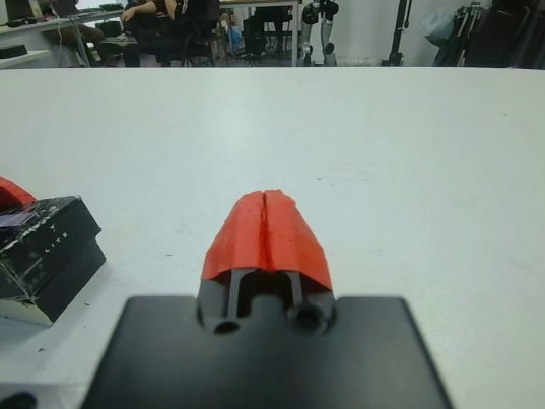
**Can you tell if the lid at (24, 231) is closer to the camera than pixel (84, 225)?**
yes

**Can you tell if pixel (441, 42) is closer to the camera than pixel (32, 30)?**
no

**Can you tell if pixel (72, 28) is closer to the camera than pixel (413, 271)?**
no

**How far back from the lens is pixel (427, 18)? Reply in plain English.**
From the viewpoint of this photo, pixel (427, 18) is 9 feet away.

